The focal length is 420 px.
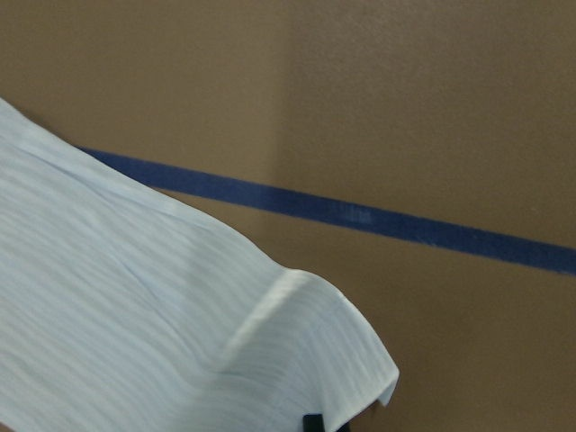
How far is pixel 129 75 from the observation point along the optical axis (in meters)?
0.171

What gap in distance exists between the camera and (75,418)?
17.3 cm

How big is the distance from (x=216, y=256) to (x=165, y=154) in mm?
47

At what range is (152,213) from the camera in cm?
17.0

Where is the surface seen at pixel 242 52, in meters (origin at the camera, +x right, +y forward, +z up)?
(-0.019, 0.167, 0.065)

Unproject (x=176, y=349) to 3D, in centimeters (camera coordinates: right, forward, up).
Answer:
(-4.6, 17.0, -5.5)

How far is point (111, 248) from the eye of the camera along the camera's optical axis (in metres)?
0.172

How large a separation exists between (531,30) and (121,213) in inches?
6.96

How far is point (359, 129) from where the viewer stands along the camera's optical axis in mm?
164

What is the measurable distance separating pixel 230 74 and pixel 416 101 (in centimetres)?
7.4

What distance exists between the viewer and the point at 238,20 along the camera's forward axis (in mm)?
167

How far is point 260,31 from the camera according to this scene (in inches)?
6.56

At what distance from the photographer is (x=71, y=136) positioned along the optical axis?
6.80 inches

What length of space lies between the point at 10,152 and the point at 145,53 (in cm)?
7.0

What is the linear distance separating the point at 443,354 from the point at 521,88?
0.107m

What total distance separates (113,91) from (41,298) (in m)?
0.092

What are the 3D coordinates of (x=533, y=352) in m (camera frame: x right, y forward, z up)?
(0.094, 0.160, -0.053)

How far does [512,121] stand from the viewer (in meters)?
0.160
